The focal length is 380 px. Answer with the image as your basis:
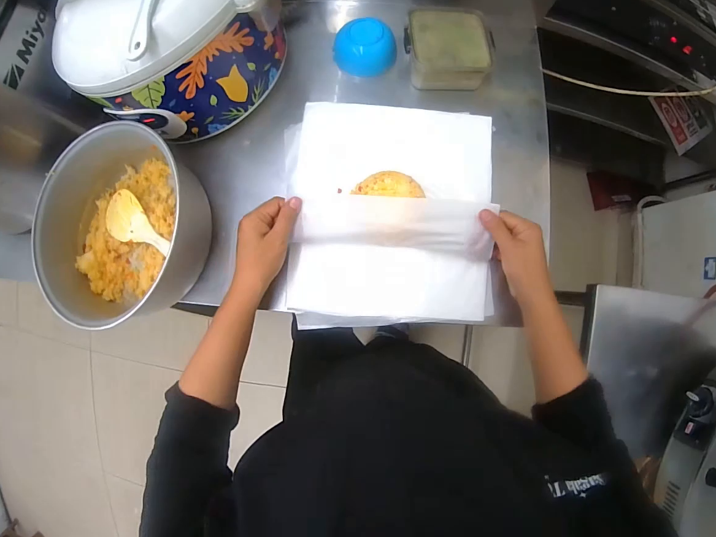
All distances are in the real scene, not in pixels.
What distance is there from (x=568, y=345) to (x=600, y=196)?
1342 mm

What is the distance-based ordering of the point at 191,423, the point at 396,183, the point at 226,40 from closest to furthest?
1. the point at 226,40
2. the point at 191,423
3. the point at 396,183

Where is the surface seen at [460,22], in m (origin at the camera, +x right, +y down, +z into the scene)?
(0.132, -0.329, 0.411)

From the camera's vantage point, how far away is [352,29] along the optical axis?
0.423 metres

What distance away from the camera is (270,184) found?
0.471m

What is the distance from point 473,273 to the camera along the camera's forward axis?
461mm

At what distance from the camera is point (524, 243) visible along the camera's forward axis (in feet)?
1.272

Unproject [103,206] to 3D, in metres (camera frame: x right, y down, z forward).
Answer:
(-0.373, -0.094, 0.455)

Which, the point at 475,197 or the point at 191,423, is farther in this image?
the point at 475,197

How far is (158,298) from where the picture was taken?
16.86 inches

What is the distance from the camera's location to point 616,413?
1.731ft

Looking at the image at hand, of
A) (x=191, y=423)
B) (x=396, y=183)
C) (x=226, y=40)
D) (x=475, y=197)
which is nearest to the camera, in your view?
(x=226, y=40)

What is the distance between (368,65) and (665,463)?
0.768m

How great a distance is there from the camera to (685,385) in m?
0.470

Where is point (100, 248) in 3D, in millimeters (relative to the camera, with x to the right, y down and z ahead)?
(-364, -31, 443)

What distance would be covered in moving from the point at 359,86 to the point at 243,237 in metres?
0.268

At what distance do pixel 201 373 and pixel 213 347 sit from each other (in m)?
0.030

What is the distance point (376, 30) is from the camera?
423 mm

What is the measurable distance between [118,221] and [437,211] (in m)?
0.422

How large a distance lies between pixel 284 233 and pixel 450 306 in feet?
0.725

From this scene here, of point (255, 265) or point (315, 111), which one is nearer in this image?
point (255, 265)

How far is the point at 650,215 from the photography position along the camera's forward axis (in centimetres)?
112.5
